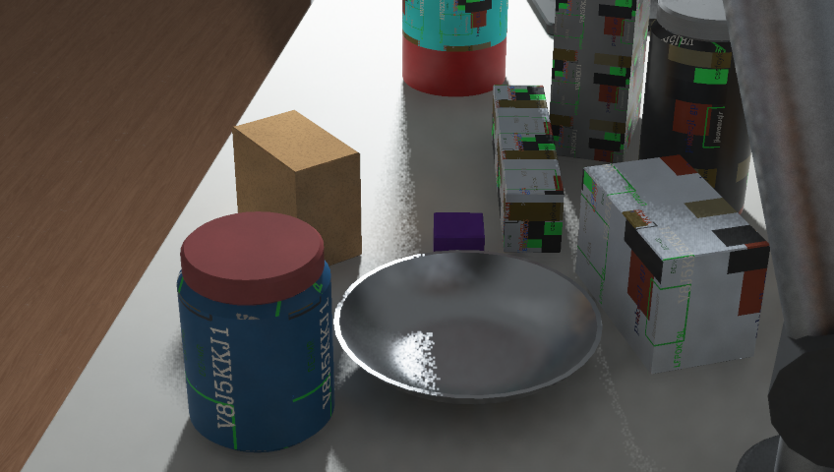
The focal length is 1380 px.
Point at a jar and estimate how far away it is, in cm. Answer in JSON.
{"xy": [257, 330], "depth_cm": 69.5}
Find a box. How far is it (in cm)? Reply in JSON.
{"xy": [671, 263], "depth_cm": 76.8}
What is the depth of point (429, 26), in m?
1.117
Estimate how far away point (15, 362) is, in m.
2.207
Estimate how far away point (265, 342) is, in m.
0.700
